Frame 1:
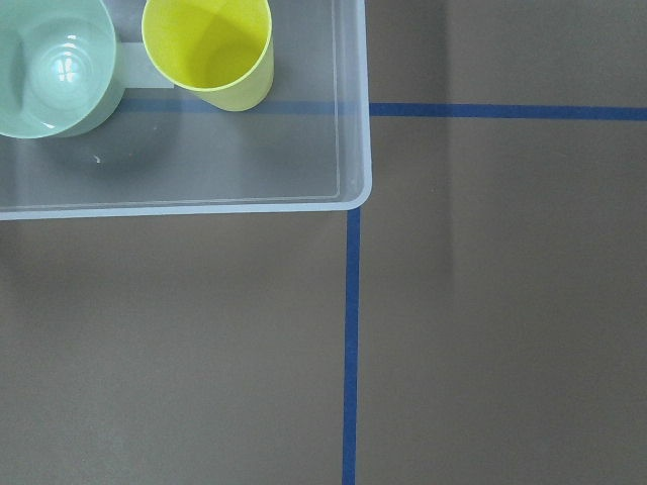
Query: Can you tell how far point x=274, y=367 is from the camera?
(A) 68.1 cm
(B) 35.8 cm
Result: (B)
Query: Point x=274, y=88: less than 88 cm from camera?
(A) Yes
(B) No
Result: (A)
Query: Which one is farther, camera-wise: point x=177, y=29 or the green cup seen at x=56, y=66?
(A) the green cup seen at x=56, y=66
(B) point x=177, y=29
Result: (A)
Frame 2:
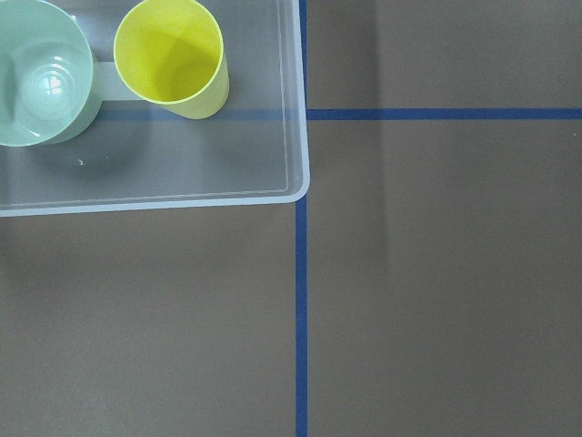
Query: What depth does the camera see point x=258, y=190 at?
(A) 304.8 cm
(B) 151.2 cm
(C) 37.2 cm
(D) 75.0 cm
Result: (C)
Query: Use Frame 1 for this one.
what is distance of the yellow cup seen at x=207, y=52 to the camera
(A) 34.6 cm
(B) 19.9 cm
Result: (A)
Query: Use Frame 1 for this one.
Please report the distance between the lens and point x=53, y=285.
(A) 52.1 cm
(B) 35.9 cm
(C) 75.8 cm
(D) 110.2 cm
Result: (B)
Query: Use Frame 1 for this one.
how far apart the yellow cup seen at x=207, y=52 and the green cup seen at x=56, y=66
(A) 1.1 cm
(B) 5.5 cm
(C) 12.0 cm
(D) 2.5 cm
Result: (C)
